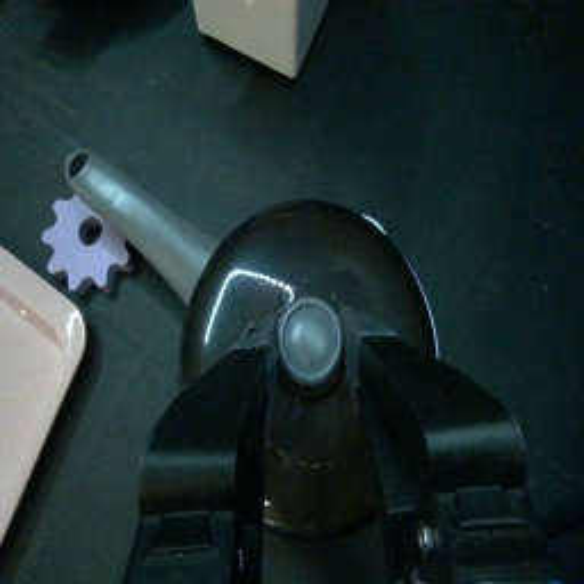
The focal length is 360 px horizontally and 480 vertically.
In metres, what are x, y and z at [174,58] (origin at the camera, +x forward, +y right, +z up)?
(0.233, -0.079, 0.115)

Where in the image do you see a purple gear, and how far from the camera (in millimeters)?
(92, 240), 198 millimeters

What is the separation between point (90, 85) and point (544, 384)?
0.30 meters

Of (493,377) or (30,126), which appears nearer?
(493,377)

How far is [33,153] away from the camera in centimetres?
21.4

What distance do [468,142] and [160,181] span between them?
0.620 ft

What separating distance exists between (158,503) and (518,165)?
0.24 metres

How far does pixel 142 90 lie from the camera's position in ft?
0.74

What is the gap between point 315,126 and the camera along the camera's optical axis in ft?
0.73

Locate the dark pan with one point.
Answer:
[345,265]

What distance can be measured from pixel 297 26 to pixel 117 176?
0.384ft

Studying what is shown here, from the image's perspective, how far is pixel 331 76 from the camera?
0.23m

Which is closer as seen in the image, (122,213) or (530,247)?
(122,213)

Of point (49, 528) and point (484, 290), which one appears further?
point (484, 290)

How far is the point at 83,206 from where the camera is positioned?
19.6 centimetres

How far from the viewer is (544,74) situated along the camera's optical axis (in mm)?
236

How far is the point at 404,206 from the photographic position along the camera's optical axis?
0.21 m

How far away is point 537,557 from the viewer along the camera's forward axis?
0.06 metres

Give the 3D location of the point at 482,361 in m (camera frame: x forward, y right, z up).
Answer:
(0.189, 0.099, -0.028)
